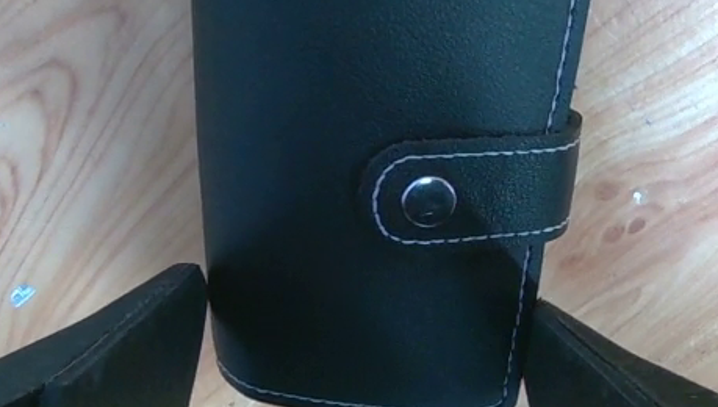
The photo places the point at column 592, row 323 at a depth of 16.3 centimetres.
The camera is separated from the point at column 319, row 221 by 12.8 centimetres.
Judging by eye, the point at column 560, row 165 is 12.3 centimetres from the camera.
Measured from the camera, the point at column 291, row 306 is 13.6 centimetres away.
Of the point at column 712, row 318 and the point at column 210, row 205, the one farther from the camera is the point at column 712, row 318.
The point at column 240, row 396 appears at a camera distance of 18.0 centimetres.
As the crow flies, the point at column 240, row 396 to the point at column 560, row 165 is 10.7 centimetres.
